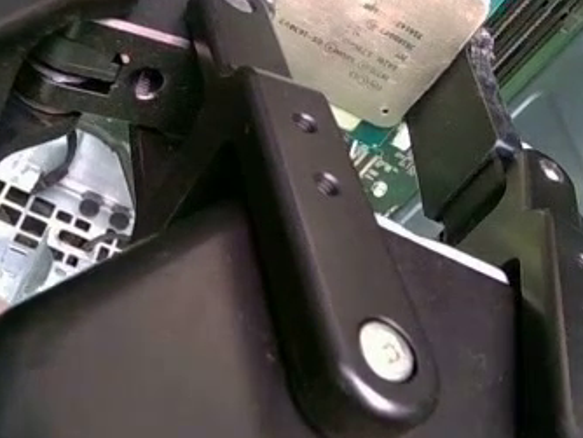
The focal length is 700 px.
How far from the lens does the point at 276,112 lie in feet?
0.288

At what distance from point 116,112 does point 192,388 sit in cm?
5.6

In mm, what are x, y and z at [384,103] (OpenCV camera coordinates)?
(21, -26, 155)

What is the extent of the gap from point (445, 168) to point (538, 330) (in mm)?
59

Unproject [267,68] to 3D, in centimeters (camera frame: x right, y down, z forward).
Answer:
(-0.3, -2.2, 10.0)

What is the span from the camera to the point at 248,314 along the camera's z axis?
73 millimetres

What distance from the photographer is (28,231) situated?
0.345 m

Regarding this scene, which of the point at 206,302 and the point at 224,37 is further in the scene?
the point at 224,37

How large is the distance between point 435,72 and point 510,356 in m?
0.077

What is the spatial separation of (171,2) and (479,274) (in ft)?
0.218

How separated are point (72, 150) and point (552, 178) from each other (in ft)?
0.879

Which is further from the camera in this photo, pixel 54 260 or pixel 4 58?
pixel 54 260

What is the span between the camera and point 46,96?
0.329 ft

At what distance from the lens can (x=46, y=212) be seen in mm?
358

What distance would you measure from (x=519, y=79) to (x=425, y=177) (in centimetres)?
16.4

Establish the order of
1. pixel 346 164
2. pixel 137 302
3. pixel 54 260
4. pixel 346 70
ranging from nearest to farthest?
pixel 137 302 → pixel 346 164 → pixel 346 70 → pixel 54 260

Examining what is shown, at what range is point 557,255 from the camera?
0.326ft

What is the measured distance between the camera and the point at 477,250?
0.120 metres

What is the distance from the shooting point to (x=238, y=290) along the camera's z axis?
0.075 meters

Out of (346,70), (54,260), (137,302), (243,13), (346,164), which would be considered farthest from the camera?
(54,260)

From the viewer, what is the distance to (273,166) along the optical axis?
81 mm

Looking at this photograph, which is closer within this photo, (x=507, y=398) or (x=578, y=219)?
(x=507, y=398)

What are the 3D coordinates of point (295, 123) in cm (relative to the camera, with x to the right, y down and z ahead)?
(0.1, -1.3, 9.1)
